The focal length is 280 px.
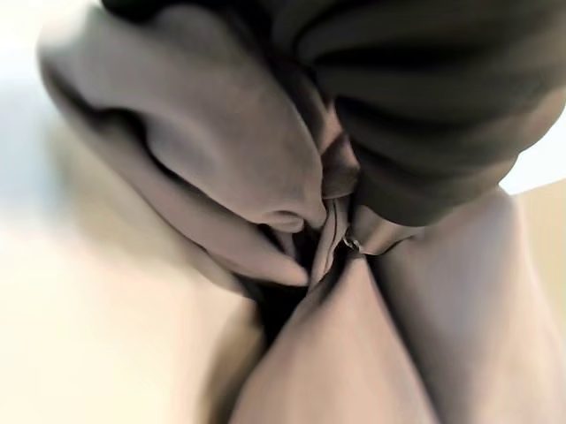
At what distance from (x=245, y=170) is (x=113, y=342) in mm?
70

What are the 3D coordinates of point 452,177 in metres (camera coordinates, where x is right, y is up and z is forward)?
(0.047, 0.014, 0.081)

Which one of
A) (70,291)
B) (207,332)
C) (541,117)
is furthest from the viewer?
(207,332)

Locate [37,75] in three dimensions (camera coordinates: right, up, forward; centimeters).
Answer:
(-8.6, 5.2, 9.3)

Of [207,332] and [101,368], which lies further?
[207,332]

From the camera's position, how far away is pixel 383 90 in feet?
0.203

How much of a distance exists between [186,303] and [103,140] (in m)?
0.067

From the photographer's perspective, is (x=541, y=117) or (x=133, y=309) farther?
(x=133, y=309)

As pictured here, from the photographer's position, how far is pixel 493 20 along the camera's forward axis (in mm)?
46

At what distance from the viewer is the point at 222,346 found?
119 mm

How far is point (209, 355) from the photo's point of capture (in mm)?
114

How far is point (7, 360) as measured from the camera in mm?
71

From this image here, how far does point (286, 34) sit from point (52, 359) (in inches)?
4.16

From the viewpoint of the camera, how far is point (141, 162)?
3.94 inches

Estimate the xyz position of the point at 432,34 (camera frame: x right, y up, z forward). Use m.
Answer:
(0.026, 0.035, 0.050)

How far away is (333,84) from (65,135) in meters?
0.091

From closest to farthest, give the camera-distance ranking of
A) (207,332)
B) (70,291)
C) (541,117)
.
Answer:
(541,117)
(70,291)
(207,332)

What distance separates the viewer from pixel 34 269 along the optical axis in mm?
81

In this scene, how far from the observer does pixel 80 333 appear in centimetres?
8.4

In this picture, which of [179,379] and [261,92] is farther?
[179,379]

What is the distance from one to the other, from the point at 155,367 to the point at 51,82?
0.101 m

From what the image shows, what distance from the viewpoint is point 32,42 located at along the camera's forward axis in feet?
0.321

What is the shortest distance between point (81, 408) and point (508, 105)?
0.139 metres
